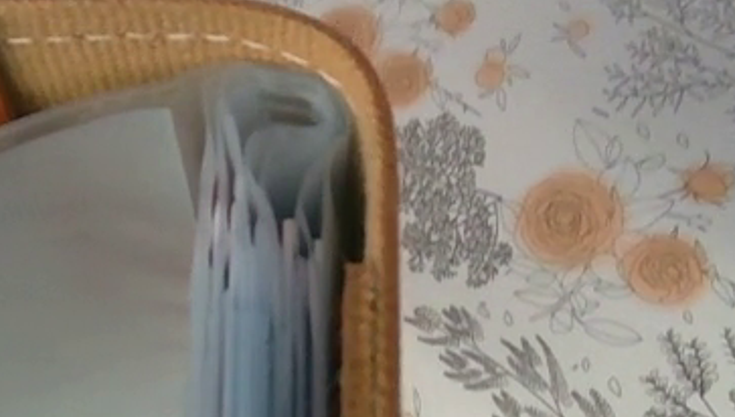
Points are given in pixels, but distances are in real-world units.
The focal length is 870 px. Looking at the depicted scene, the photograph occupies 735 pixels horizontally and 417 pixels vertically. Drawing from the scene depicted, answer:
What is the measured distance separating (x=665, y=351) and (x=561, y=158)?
0.09m

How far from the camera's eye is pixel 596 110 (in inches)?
14.79

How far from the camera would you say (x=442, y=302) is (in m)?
0.37

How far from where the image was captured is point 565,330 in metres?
0.35

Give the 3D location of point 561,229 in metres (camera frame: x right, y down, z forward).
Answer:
(0.077, 0.009, 0.361)

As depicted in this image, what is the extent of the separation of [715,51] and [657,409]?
0.15m

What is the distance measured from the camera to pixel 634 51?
379 mm

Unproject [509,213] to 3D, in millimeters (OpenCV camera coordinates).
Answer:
(58, 2, 371)

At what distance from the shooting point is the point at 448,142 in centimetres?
39.3

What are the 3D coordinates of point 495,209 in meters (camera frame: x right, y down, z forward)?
(0.052, 0.000, 0.374)

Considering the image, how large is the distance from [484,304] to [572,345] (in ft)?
0.12

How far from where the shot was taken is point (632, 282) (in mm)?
344

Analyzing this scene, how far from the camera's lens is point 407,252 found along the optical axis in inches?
14.96

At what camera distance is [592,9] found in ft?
1.29

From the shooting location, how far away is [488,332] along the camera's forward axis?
13.99 inches

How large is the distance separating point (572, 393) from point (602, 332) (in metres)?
0.03
